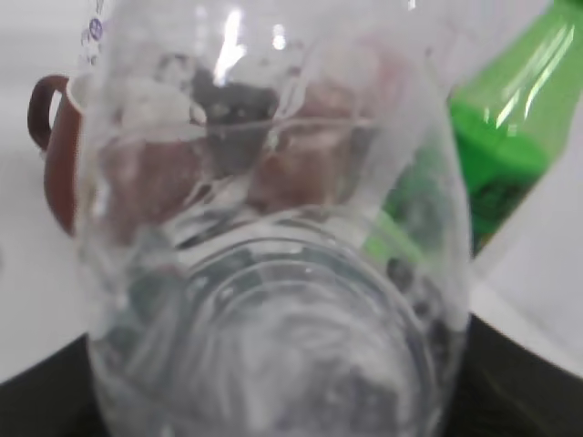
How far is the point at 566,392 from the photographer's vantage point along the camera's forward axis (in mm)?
63

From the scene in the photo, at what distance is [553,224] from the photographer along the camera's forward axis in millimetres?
361

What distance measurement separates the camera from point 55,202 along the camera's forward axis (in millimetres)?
261

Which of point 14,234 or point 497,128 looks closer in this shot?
point 497,128

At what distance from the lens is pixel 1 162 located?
0.294m

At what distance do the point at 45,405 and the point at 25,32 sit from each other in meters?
0.480

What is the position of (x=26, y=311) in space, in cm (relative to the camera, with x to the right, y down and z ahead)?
(-13.2, 5.4, 22.3)

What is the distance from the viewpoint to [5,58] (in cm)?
39.1

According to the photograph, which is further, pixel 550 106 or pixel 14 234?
pixel 14 234

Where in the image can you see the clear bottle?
[274, 247]

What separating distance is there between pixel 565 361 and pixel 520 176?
213mm

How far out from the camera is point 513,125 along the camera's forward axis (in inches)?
8.31

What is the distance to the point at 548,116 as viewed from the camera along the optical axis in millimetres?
212

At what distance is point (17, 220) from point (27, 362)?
0.310ft

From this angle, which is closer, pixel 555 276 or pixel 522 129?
pixel 522 129

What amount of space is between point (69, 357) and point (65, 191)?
0.669ft

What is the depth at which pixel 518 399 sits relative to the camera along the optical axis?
0.061 meters

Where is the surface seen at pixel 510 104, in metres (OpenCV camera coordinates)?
(0.102, -0.046, 0.212)
